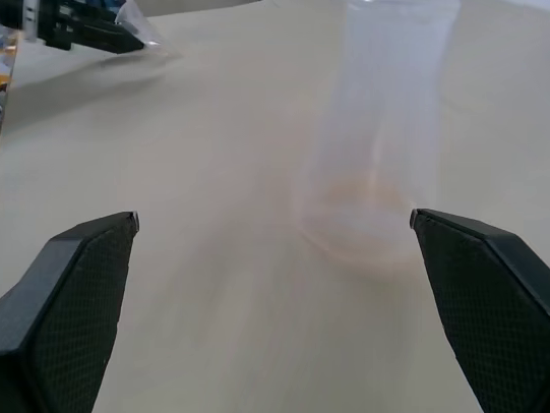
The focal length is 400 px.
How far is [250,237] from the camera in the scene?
23.3cm

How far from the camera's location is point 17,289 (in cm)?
6.1

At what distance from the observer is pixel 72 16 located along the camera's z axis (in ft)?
1.248

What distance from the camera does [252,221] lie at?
245 millimetres

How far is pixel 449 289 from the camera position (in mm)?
86

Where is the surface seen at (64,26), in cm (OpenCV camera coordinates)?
(-20.7, -17.7, 38.0)

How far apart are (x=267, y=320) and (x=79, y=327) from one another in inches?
5.15

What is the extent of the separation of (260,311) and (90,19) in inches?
14.25

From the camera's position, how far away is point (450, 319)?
8.6cm

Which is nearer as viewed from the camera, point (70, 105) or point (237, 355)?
point (237, 355)

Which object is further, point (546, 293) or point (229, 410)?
point (229, 410)

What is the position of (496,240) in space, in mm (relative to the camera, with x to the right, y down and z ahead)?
(41, 6, 75)

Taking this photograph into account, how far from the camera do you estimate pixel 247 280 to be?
20.9cm

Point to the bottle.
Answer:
(377,125)

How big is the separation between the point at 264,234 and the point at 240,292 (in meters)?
0.045

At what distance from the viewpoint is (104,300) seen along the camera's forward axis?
0.252ft

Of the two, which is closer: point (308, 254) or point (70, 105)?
point (308, 254)

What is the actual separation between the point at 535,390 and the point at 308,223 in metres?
0.182
